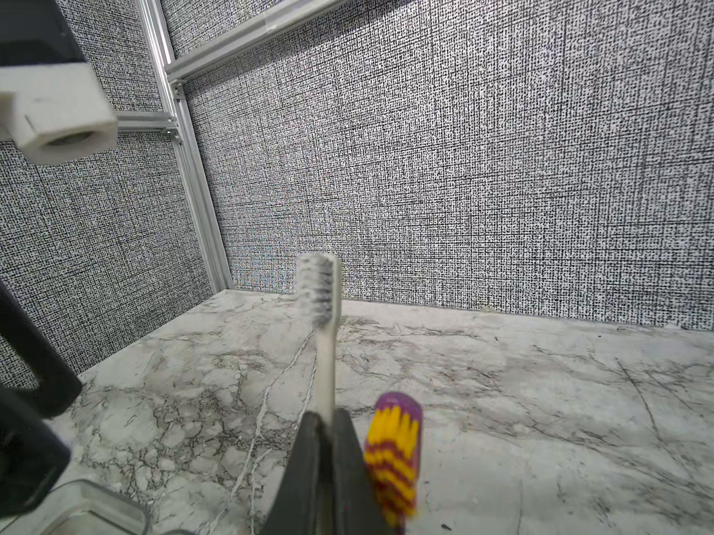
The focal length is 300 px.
Q1. Quick check: how far is the point at (388, 325) from the aluminium post near (196, 185), in millimeters? No need to be exact.
A1. approximately 530 mm

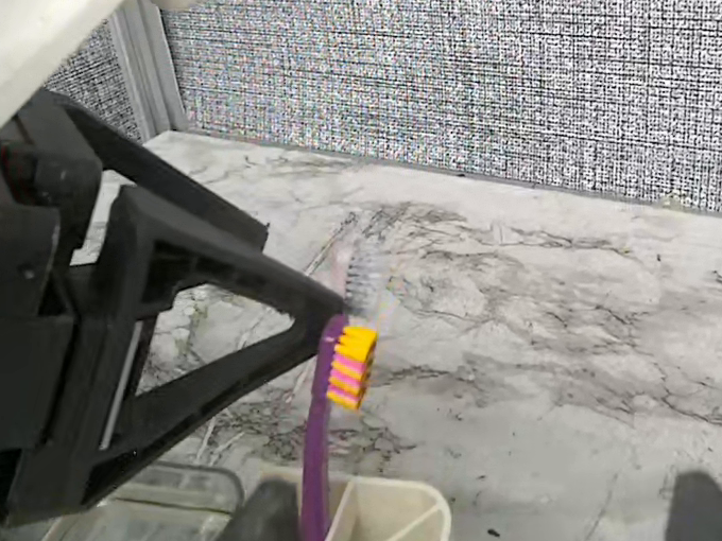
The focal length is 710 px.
Q2. Quick check: how far is the point at (495, 332) from the point at (544, 194), in millimeters? No need to be exact.
A2. approximately 193 mm

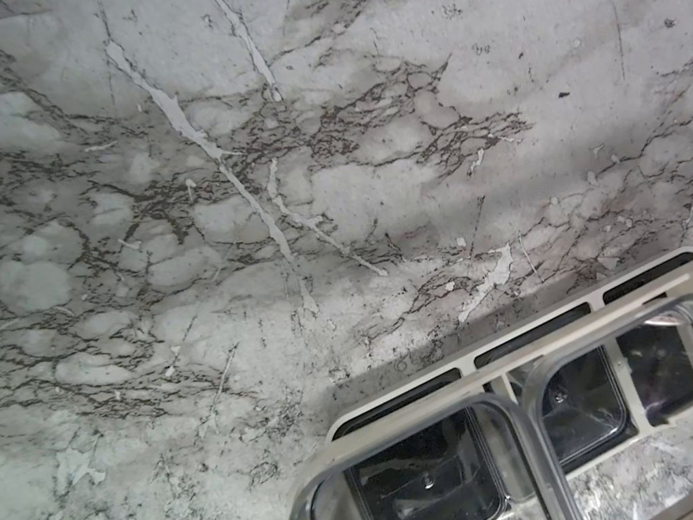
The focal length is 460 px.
Q3. Quick check: how far is the point at (439, 351) from the counter near (151, 237), in millimeters? No need to be exact.
A3. approximately 150 mm

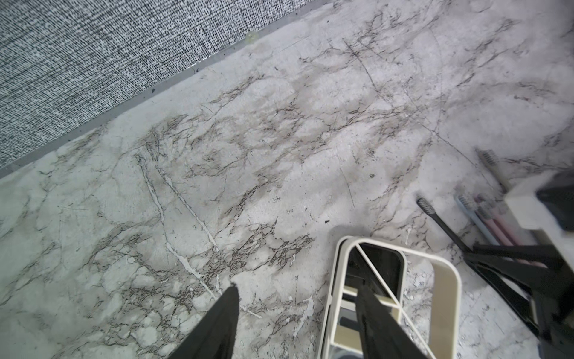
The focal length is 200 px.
Q4. Quick check: how far is the thin white stick near (377, 273) from the point at (101, 219), in millimeters? No need to be exact.
A4. approximately 406 mm

